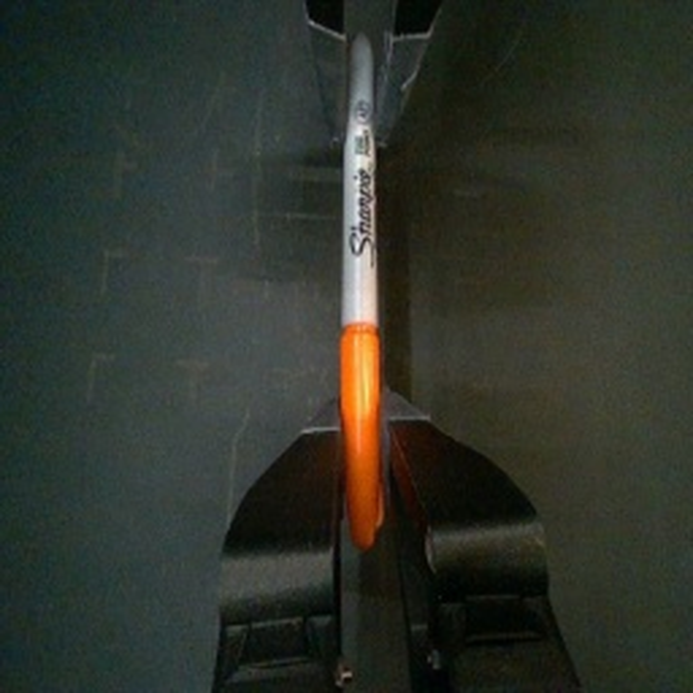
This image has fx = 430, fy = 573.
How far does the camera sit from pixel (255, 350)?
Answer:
That's 6.4 inches.
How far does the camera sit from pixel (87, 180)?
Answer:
That's 6.8 inches.
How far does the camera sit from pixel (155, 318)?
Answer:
That's 6.5 inches.
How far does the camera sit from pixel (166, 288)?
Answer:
That's 6.6 inches.
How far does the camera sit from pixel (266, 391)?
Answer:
That's 6.4 inches.
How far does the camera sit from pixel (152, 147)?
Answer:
That's 6.9 inches.
